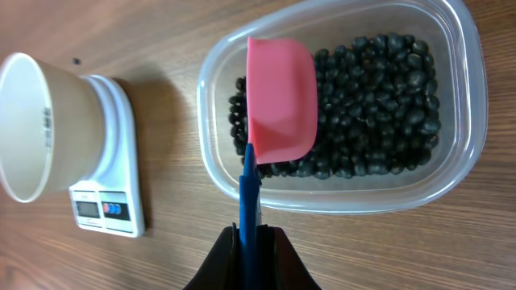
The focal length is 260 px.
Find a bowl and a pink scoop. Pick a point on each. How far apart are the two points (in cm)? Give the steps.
Bowl: at (323, 23), depth ≈ 15.3 cm
Pink scoop: at (282, 85), depth ≈ 12.8 cm
Gap across the image ≈ 5.0 cm
Depth gap = 15.3 - 12.8 = 2.5 cm
Distance = sqrt(gap across the image^2 + depth gap^2) = sqrt(5.0^2 + 2.5^2) = 5.6 cm
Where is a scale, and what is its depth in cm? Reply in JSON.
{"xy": [105, 196], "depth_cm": 35.2}
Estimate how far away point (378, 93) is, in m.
0.168
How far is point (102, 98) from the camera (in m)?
0.317
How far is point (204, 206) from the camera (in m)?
0.289
